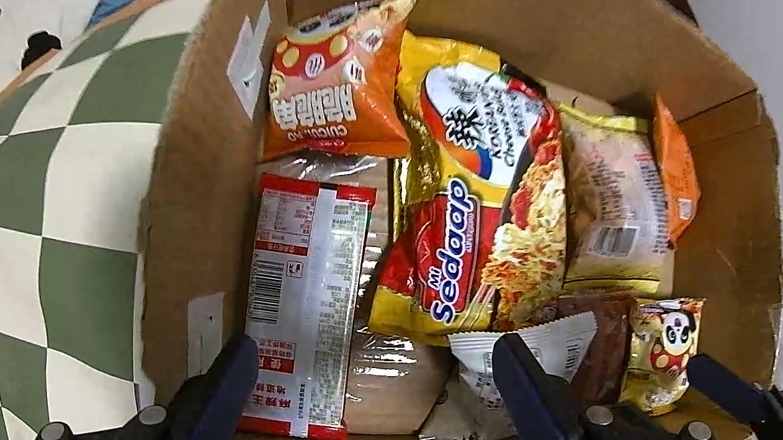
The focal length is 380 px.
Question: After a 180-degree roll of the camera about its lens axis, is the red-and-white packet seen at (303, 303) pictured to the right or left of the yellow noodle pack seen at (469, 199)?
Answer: right

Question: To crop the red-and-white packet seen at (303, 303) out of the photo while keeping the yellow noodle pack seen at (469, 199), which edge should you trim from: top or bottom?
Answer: bottom

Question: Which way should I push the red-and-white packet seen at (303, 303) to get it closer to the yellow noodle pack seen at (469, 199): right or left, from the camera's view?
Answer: right

